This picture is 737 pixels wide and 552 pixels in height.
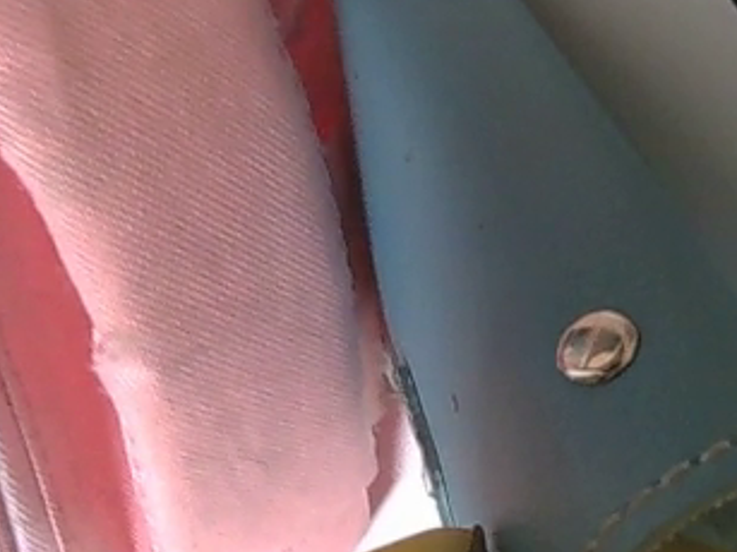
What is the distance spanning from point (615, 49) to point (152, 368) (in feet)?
0.25

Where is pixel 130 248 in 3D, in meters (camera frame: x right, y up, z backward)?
(-0.030, 0.004, -0.130)

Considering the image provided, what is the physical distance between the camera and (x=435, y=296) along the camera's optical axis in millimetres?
108

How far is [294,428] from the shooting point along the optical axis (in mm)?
154

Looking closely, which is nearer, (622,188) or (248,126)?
(622,188)

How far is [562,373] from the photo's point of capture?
0.270 ft

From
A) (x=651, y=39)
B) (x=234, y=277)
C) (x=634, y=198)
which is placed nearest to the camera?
(x=634, y=198)

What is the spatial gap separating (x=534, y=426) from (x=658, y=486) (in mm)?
16

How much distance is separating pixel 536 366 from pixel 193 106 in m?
0.07

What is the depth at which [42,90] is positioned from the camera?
0.401 feet

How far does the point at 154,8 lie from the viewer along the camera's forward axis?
129 mm

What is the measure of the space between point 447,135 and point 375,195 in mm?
22

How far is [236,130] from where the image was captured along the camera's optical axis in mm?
135

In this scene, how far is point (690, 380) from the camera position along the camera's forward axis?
7.4 cm

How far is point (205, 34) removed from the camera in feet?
0.43

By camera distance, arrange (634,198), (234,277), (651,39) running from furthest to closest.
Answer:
(234,277)
(651,39)
(634,198)

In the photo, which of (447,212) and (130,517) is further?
(130,517)

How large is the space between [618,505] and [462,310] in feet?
0.11

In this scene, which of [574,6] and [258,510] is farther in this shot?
[258,510]

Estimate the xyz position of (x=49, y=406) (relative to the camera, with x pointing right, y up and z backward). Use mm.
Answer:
(-45, -18, -145)

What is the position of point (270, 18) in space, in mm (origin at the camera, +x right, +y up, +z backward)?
(-14, 38, -142)

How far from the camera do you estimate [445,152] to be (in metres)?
0.11

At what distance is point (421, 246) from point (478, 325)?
0.058ft
